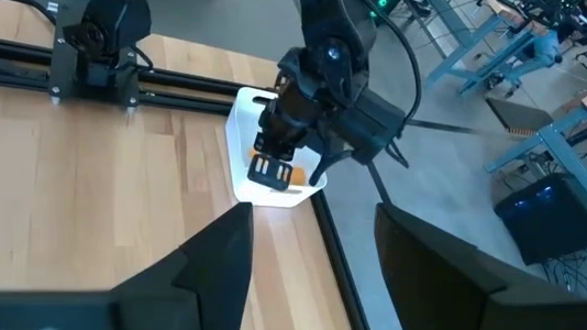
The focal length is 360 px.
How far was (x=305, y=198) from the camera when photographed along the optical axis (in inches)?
23.98

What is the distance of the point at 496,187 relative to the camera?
2.968 metres

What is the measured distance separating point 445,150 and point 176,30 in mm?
2200

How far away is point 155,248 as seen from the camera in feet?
1.551

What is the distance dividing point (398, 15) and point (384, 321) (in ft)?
10.678

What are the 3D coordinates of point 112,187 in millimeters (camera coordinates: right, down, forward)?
(-257, 32, 488)

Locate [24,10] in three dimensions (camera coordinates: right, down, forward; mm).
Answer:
(-462, -266, 577)

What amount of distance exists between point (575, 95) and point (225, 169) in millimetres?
6215

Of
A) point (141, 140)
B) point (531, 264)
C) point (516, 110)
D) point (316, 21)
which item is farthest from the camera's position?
point (516, 110)

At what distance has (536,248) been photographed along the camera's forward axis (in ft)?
8.200

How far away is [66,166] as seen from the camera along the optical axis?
47.1 centimetres

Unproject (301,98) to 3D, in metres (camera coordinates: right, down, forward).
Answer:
(0.009, -0.077, 0.410)

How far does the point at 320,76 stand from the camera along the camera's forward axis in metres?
0.392

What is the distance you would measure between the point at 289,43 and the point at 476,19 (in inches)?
68.14

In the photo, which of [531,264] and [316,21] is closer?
[316,21]

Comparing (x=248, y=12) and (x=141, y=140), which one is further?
(x=248, y=12)

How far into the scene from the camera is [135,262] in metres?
0.450

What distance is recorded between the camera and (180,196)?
0.536 meters

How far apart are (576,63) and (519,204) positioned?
4.141 meters

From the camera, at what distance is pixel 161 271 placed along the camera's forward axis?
6.4cm

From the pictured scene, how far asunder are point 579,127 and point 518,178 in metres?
0.606

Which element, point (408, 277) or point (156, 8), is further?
point (156, 8)

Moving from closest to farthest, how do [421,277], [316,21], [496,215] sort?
[421,277]
[316,21]
[496,215]
